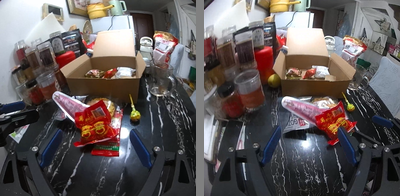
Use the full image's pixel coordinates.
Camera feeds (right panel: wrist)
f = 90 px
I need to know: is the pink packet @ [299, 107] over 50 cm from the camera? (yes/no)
no
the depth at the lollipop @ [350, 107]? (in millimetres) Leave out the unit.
280
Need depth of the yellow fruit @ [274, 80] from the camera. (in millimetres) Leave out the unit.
337
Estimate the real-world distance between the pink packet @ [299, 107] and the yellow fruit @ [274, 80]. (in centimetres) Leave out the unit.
18.0
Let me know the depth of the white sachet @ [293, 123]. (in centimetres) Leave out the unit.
22.1
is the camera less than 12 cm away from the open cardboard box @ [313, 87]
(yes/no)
no
